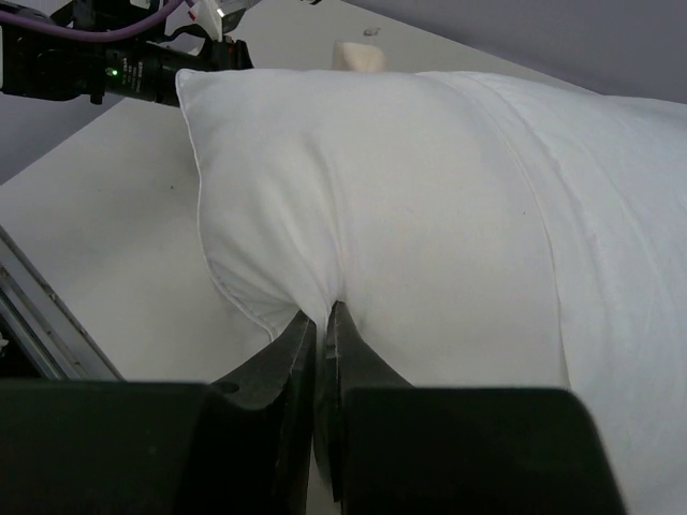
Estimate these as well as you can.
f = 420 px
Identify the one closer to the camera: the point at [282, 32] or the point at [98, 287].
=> the point at [98, 287]
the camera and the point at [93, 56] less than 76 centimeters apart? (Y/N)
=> Y
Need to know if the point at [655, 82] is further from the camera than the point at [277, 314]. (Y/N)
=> Y
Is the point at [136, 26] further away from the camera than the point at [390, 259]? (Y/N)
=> Y
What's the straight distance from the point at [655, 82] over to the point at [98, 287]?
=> 77.1 centimeters
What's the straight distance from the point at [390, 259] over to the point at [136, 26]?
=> 35.9 centimeters
